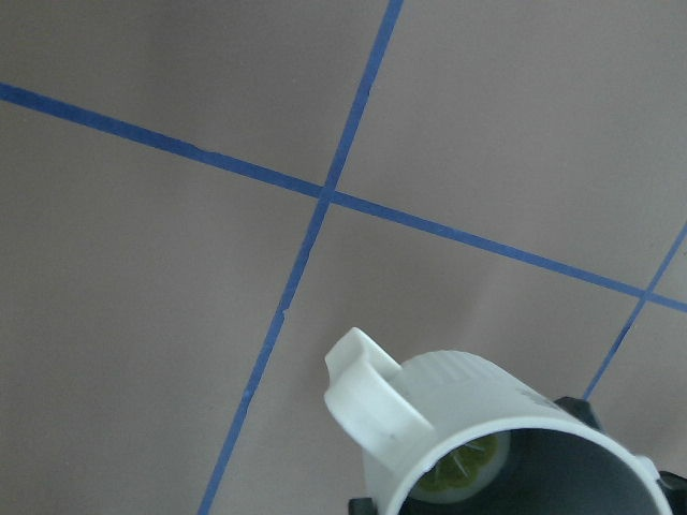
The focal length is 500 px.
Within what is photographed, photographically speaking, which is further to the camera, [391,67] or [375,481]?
[391,67]

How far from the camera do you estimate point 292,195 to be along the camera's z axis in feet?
1.216

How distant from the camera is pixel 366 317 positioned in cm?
43.5

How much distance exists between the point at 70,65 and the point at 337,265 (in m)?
0.226

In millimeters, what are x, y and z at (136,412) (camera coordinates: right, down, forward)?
(-166, 122, 399)

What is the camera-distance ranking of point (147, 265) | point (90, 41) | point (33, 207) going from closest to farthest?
point (90, 41)
point (33, 207)
point (147, 265)

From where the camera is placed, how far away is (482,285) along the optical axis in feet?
1.521

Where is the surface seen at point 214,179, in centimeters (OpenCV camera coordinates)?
(-9.1, -5.6, 34.8)

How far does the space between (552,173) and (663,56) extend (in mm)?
137

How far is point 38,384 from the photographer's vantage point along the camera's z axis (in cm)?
36.4

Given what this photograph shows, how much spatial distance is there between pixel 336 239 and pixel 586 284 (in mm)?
279

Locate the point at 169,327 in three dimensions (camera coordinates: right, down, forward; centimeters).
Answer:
(-13.3, 5.1, 37.9)

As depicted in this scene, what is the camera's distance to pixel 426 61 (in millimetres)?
363

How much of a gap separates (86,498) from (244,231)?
26.6 cm

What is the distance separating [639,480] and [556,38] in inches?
13.15

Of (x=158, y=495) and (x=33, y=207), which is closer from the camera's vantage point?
(x=33, y=207)

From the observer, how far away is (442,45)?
1.190 ft

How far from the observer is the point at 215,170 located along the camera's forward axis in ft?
1.133

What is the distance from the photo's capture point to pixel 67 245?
0.333m

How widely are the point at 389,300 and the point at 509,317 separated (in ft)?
0.446

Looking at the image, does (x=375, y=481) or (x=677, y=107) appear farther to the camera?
(x=677, y=107)

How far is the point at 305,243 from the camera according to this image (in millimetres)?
389

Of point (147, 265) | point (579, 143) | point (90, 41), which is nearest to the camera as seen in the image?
point (90, 41)
